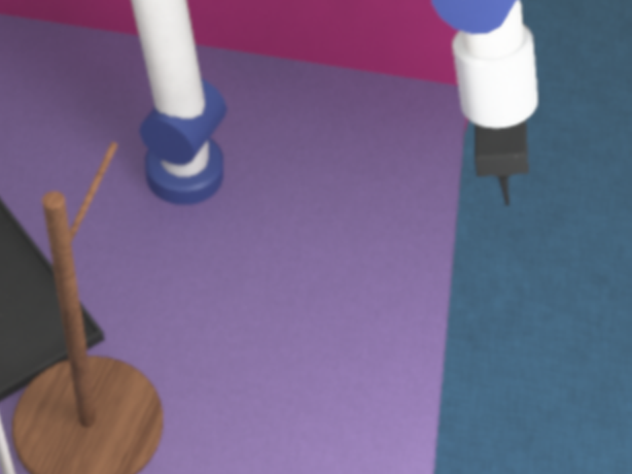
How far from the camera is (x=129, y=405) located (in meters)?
1.271

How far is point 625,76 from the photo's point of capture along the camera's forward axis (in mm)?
2769

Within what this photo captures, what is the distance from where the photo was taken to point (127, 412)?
1.265 m

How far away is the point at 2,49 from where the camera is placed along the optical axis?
1574mm

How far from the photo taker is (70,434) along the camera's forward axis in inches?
49.10

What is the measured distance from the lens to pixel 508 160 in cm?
110.0

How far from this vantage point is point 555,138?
264.0 centimetres

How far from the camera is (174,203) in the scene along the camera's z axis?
1438mm

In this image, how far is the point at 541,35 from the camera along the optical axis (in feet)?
9.285
